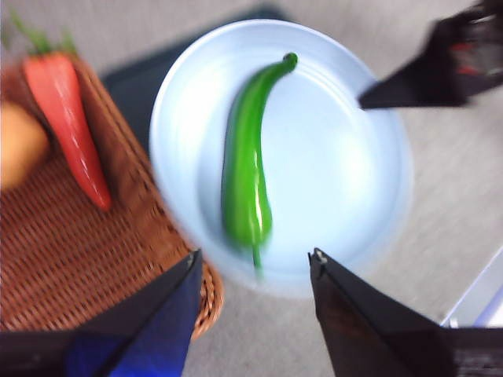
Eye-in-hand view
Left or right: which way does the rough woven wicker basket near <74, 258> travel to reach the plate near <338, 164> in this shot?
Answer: right
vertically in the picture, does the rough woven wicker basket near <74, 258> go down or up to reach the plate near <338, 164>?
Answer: up
